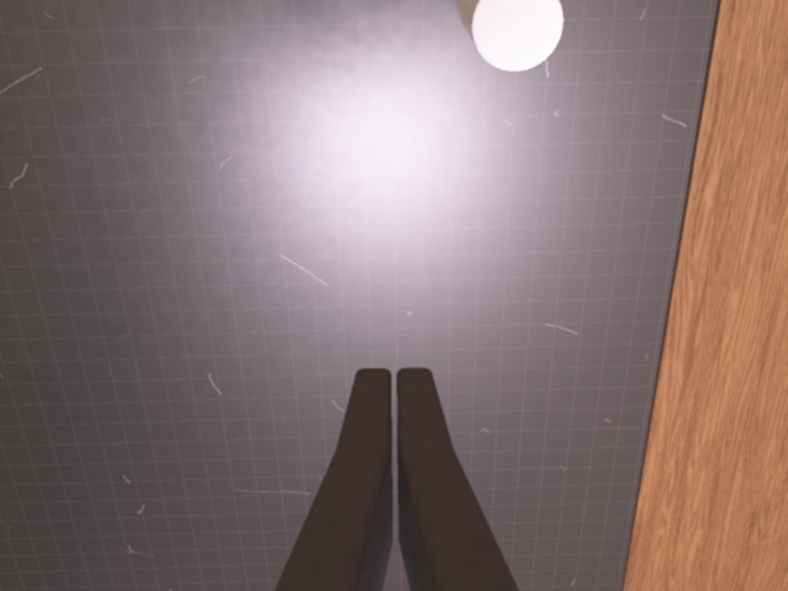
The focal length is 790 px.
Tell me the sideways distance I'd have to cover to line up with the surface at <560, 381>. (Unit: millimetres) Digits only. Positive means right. 61
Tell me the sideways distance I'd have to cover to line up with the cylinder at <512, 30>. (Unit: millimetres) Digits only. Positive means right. 30
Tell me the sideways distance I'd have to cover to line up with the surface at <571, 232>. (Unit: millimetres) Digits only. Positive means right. 59
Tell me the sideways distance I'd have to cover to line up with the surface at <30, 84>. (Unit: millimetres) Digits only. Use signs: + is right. -106
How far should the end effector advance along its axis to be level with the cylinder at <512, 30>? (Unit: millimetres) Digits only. 100
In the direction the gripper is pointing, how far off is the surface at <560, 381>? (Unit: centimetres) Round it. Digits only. 14
